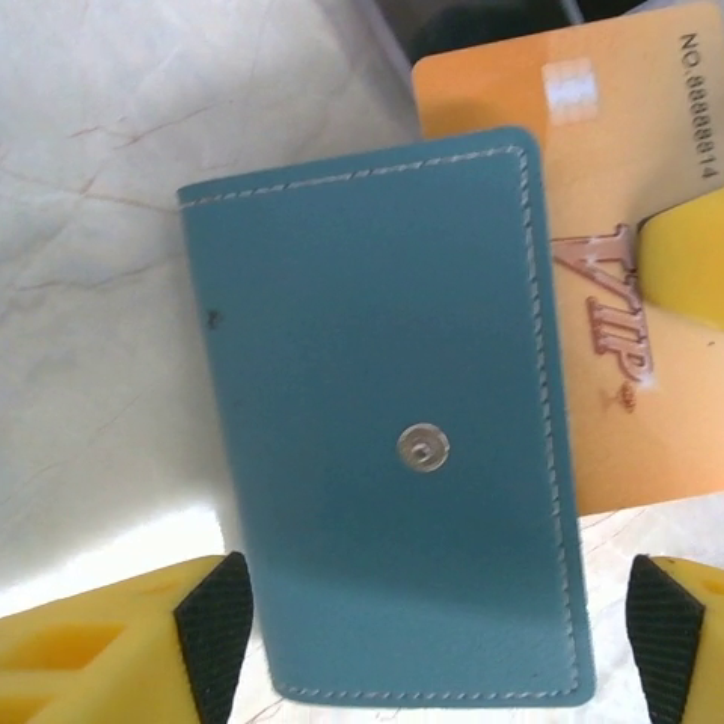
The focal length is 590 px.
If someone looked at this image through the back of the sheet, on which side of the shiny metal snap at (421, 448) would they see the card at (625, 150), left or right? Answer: left
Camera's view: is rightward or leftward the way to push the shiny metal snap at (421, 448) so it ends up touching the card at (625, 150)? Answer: rightward
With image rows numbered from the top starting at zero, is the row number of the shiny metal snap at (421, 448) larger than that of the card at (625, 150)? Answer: yes
